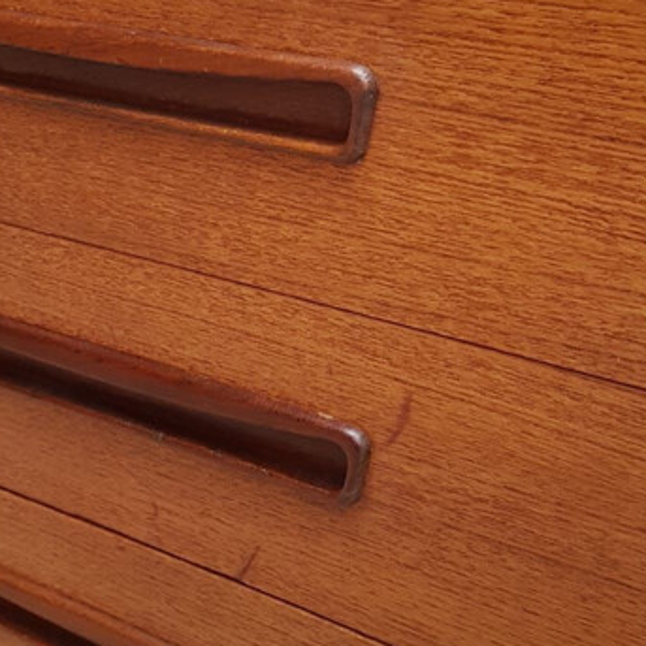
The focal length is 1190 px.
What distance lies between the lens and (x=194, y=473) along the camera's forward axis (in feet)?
1.61

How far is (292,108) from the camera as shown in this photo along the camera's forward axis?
0.43 m

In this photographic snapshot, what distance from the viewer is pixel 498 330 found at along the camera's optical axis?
40 centimetres

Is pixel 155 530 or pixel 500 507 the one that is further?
pixel 155 530

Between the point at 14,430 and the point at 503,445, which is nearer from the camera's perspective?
the point at 503,445

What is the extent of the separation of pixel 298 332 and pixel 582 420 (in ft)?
0.36

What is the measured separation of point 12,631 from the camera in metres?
0.59

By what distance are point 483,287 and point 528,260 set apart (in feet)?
0.06

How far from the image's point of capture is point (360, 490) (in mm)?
447

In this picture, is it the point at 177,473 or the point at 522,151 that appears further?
the point at 177,473

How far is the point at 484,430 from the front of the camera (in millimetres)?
414

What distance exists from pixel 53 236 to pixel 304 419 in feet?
0.45

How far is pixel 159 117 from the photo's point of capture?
441 millimetres

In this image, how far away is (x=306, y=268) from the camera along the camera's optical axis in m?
0.43

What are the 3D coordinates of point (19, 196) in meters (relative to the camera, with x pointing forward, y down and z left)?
(0.50, -0.05, 0.13)

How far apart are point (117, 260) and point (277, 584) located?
15cm

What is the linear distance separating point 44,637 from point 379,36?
1.15 ft

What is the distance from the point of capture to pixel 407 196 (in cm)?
40

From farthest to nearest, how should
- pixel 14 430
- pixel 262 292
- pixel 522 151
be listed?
pixel 14 430, pixel 262 292, pixel 522 151

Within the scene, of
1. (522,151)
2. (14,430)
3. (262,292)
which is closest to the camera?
(522,151)

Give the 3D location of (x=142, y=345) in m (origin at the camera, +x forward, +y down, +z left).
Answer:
(0.49, 0.01, 0.07)

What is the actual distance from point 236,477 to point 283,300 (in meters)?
0.08

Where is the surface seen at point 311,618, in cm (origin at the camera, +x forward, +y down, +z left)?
(48, 12, 0)
